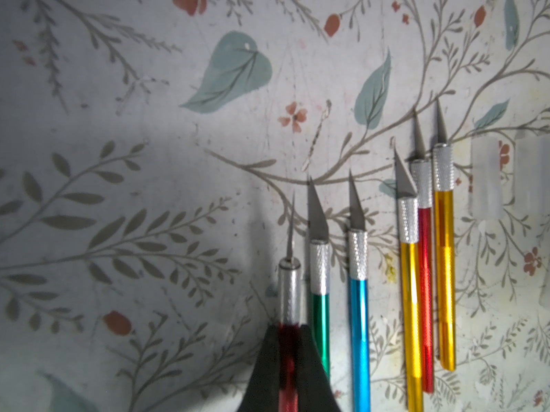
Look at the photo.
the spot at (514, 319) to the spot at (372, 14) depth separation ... 2.0 inches
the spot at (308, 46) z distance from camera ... 3.5 inches
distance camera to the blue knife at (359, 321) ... 4.0 inches
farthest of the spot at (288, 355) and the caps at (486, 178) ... the caps at (486, 178)
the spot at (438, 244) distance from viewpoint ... 4.5 inches
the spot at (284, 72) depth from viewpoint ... 3.4 inches
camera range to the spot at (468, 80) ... 4.4 inches
